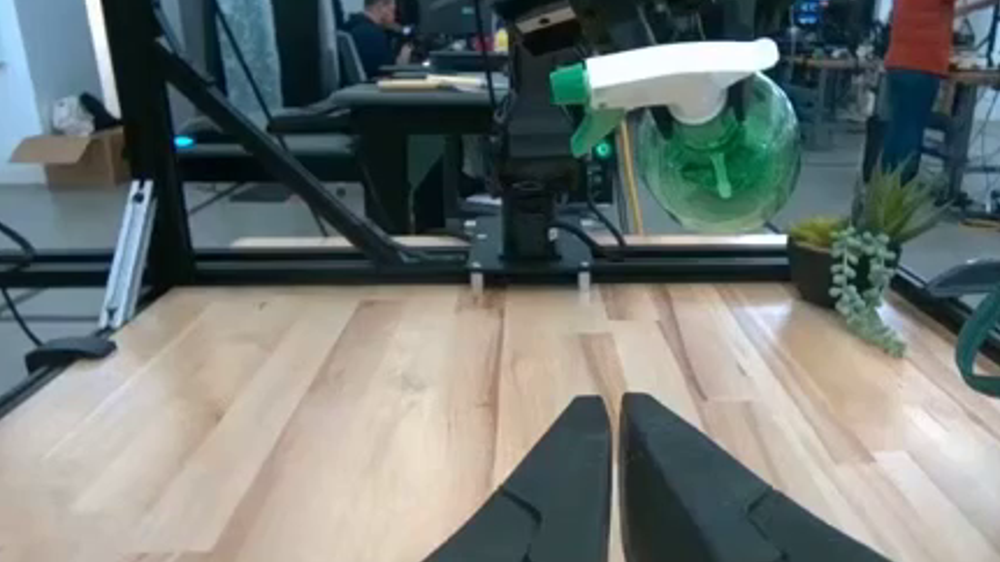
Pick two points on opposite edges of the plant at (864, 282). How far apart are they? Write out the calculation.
True size ~ 10.2 cm
Edges: (859, 230), (871, 343)
Size in pixels = sqrt((871 - 859)**2 + (343 - 230)**2) = 114 px
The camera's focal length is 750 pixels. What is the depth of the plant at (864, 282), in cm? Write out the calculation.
Depth = focal length * true size / size in pixels = 750 * 10.2 / 114 = 67.1 cm
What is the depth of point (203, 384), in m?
0.550
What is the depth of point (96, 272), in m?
0.754
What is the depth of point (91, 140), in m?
5.468
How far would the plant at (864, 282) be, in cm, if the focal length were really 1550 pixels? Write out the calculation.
Depth = focal length * true size / size in pixels = 1550 * 10.2 / 114 = 138.7 cm
